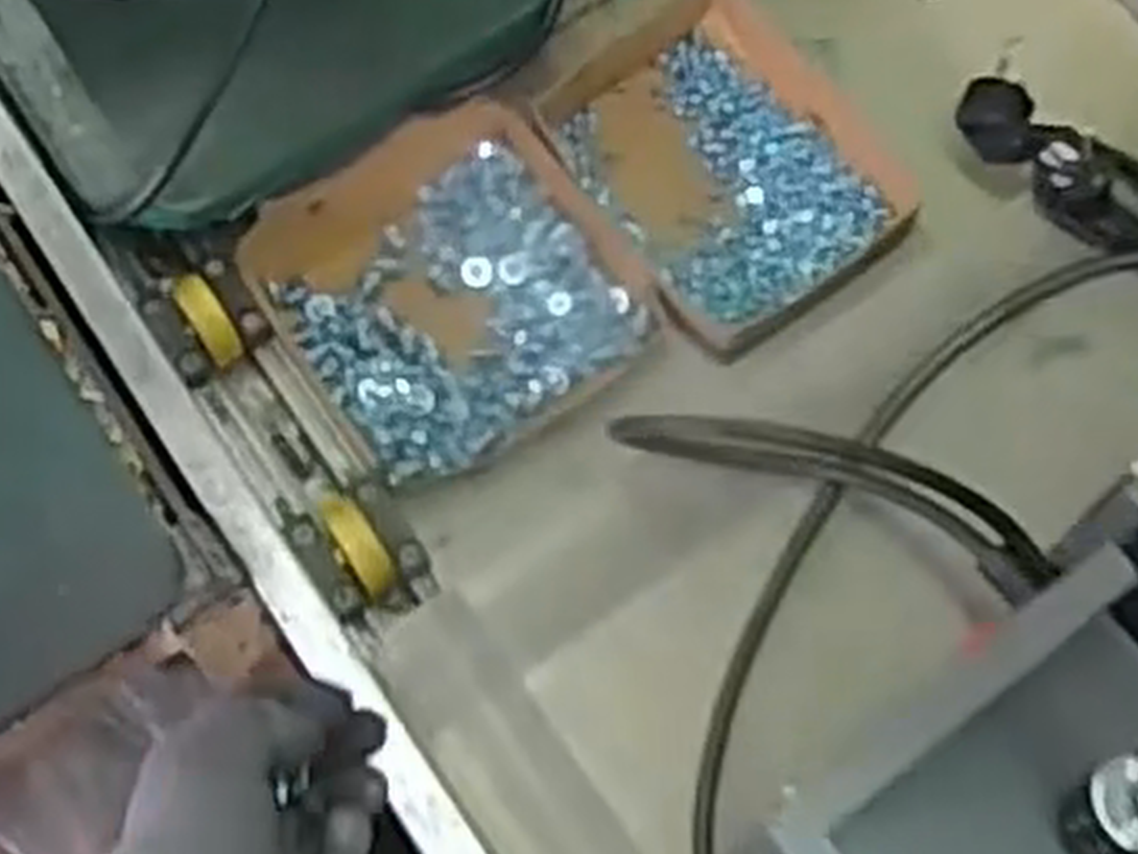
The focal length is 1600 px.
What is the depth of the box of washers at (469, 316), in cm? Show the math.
Edge pixels: (307, 376), (585, 198)
Real size: about 17.2 cm
Size in the image = sqrt((585 - 307)^2 + (376 - 198)^2) = 330 px
Distance from the camera = focal length * real size / size in the image = 1600 * 17.2 / 330 = 83.4 cm
